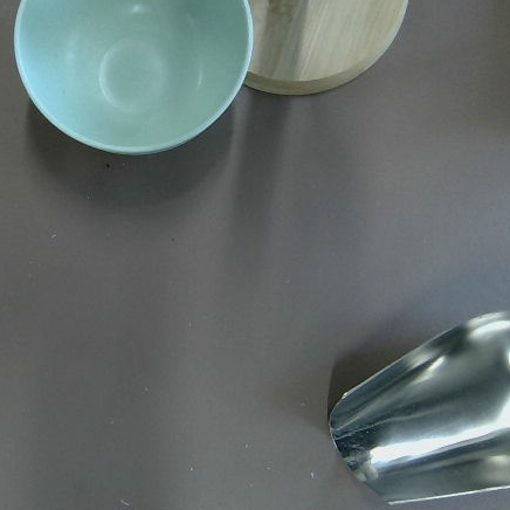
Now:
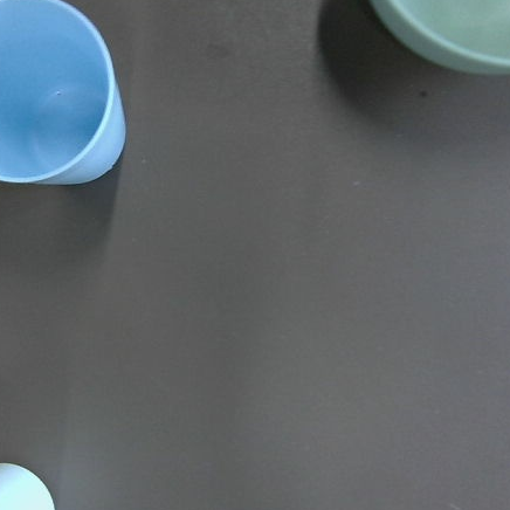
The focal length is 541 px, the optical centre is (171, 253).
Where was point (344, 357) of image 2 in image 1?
[40, 378]
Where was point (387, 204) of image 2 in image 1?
[77, 253]
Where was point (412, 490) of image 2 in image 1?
[91, 489]
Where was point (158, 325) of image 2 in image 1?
out of view
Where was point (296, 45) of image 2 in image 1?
[11, 125]
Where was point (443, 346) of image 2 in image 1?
[118, 369]
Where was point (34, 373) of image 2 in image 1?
out of view
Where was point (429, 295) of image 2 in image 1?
[108, 327]
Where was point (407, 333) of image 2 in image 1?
[90, 358]
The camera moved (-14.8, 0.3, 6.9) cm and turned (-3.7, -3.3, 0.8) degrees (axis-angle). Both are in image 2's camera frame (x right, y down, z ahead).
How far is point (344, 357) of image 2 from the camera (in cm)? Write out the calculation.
Same point in image 1: (40, 378)
Lens distortion: small
With the camera's turn undone = (40, 378) rotated by (3.7, 3.3, -0.8) degrees = (75, 342)
Shift in x = 75 − 344 = -269 px
Pixels from centre = 75 − 171 = -96 px
Depth = (focal length × move right − pixels from centre × move ahead) ÷ shift = (541 × (-14.8) − (-96) × 6.9) ÷ (-269) = (-8006.8 − (-662.4)) ÷ (-269) = -7344.4 ÷ (-269) = 27.3 cm
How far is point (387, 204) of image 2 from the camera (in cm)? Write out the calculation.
Same point in image 1: (77, 253)
Lens distortion: small
With the camera's turn undone = (77, 253) rotated by (3.7, 3.3, -0.8) degrees = (108, 219)
Shift in x = 108 − 387 = -279 px
Pixels from centre = 108 − 171 = -63 px
Depth = (focal length × move right − pixels from centre × move ahead) ÷ shift = (541 × (-14.8) − (-63) × 6.9) ÷ (-279) = (-8006.8 − (-434.7)) ÷ (-279) = -7572.1 ÷ (-279) = 27.1 cm
